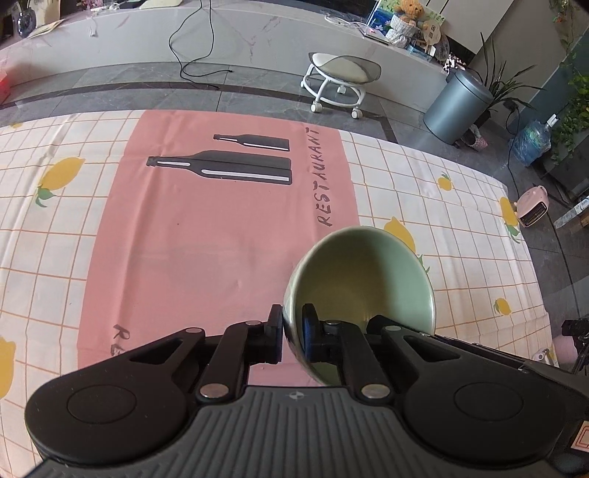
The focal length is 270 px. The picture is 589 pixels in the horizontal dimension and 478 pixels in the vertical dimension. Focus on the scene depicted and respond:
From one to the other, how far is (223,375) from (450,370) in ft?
0.205

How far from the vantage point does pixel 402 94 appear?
123.9 cm

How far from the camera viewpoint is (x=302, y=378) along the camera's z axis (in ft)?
0.733

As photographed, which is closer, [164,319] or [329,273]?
[329,273]

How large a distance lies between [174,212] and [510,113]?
2.441 meters

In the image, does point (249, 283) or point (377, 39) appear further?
point (377, 39)

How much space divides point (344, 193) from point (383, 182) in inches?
2.81

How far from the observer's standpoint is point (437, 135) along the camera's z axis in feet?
4.132

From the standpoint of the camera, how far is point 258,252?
0.875 feet

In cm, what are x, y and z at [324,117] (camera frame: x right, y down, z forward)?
(12.1, -52.6, 104.1)

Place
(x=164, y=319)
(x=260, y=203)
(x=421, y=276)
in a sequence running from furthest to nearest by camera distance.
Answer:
1. (x=260, y=203)
2. (x=164, y=319)
3. (x=421, y=276)

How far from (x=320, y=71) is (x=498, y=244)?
0.896m

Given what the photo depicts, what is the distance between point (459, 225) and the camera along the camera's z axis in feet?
1.225

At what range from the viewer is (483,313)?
314 mm

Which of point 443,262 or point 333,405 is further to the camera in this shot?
point 443,262

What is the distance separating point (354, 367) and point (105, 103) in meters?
1.238

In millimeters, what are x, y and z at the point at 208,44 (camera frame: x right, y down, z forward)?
(-390, -909, 949)

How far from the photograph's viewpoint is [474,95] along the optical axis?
3.186ft

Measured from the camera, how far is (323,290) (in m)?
0.175

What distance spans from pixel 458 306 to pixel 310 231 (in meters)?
0.216

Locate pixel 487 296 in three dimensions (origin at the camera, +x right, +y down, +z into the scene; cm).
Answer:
(28.3, 7.5, 33.0)

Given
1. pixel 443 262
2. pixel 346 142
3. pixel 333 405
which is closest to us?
pixel 333 405

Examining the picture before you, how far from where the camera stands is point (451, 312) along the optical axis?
299mm
